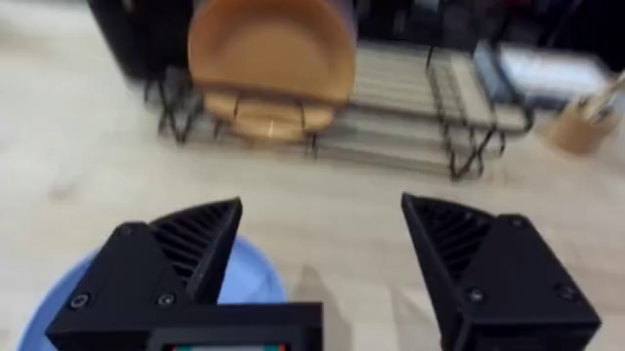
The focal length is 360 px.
Q1. Quick one: depth of pixel 344,213? Report lengths in metres. Answer in JSON.
A1. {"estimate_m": 0.360}

Q2. Estimate the camera's range to pixel 241,118. Report lengths in metres. Answer in JSON.
A2. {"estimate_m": 0.407}

Q3. distance camera the plate at 244,283
Report lengths in metres. Answer in JSON.
A3. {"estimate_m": 0.289}

